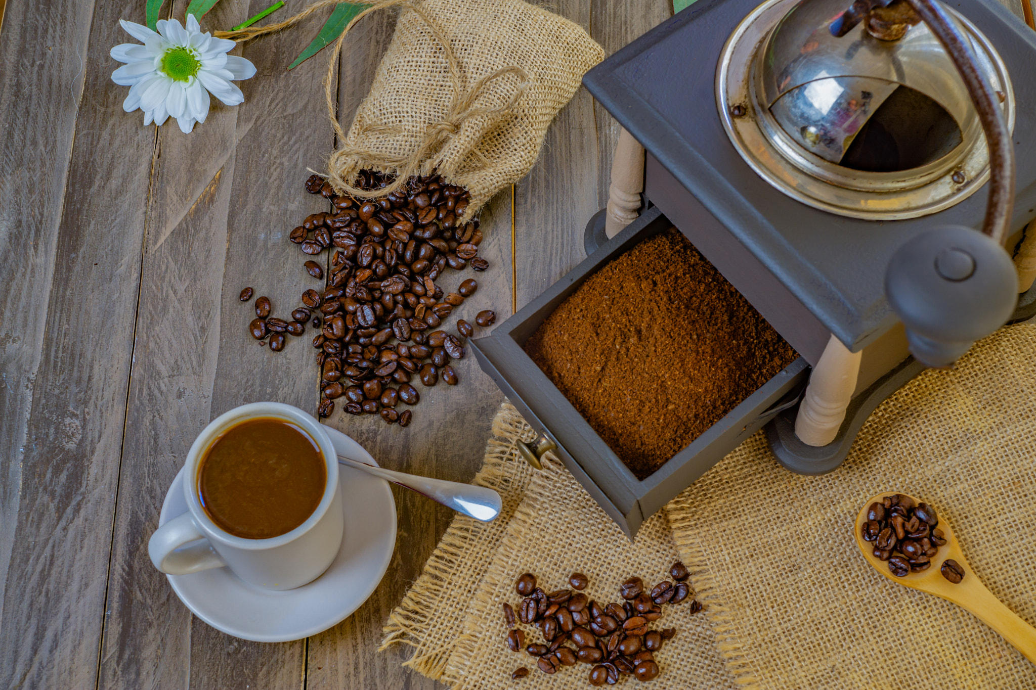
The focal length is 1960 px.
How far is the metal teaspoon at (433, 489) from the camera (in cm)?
95.7
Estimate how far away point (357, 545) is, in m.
0.935
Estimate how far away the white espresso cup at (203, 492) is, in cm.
89.0
